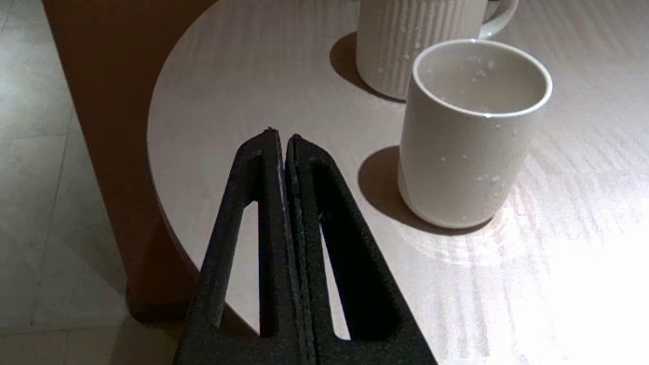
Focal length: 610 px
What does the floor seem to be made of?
The floor seems to be made of pale tiles.
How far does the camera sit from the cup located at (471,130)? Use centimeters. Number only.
35.3
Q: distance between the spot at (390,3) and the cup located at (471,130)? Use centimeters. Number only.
15.1
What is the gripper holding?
Nothing, its jaws are empty.
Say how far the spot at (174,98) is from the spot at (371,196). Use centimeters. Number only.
18.9
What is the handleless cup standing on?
A pale round tabletop.
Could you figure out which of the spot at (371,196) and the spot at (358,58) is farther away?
spot at (358,58)
